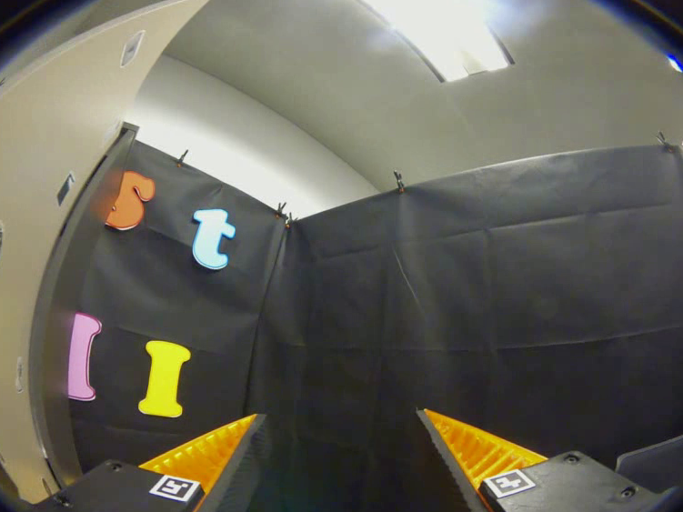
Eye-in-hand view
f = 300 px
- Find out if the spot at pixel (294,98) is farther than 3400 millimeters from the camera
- Nope.
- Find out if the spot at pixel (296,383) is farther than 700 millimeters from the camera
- Yep.
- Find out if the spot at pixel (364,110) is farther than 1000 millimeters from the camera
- Yep.
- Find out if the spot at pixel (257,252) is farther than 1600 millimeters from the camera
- Nope.
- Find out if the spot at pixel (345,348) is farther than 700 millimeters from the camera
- Yep.
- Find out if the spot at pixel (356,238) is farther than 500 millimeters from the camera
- Yep.
